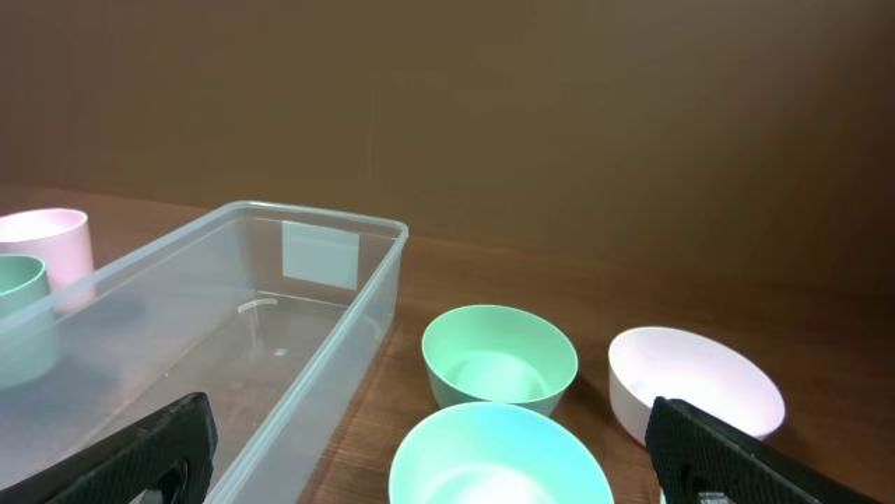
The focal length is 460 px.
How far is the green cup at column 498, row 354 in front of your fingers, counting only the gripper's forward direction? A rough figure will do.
I'd say 25 centimeters.
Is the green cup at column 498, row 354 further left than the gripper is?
no
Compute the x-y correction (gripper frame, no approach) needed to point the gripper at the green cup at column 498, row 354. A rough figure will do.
Go 5 centimeters right and 18 centimeters down.
